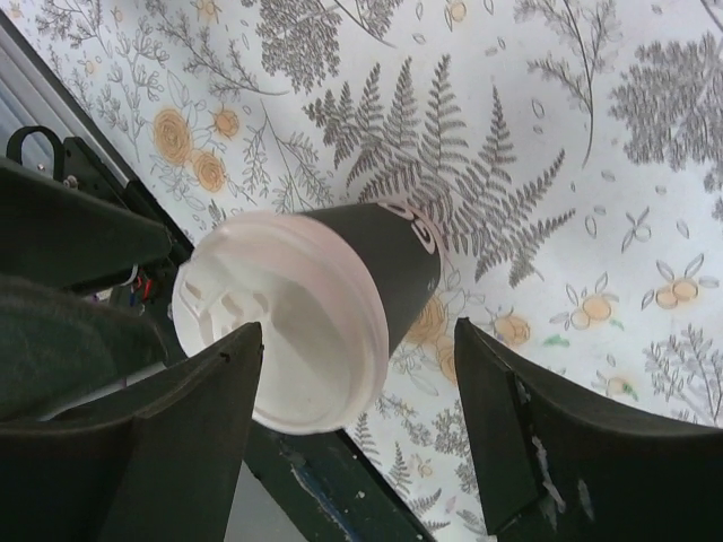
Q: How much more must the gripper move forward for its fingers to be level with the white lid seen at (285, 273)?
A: 1.1cm.
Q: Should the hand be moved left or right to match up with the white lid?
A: Left.
